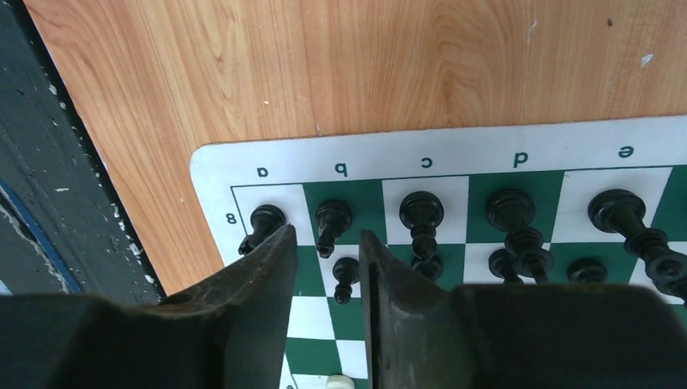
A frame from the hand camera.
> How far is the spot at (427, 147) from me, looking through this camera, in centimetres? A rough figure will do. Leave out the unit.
15
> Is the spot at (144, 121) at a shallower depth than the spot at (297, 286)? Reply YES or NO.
YES
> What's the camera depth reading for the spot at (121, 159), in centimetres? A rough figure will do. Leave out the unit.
18
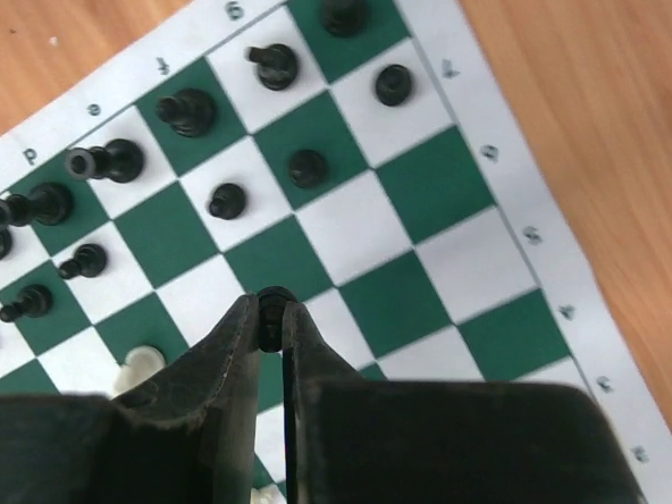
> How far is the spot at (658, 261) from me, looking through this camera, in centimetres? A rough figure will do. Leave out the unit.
21
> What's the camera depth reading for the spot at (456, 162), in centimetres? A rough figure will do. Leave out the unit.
20
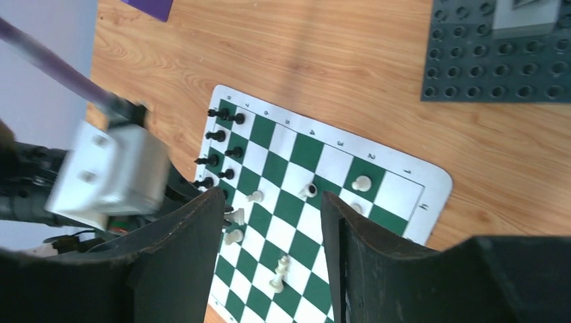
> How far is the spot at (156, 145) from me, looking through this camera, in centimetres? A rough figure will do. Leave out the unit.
16
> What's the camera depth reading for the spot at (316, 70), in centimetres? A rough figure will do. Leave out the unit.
33
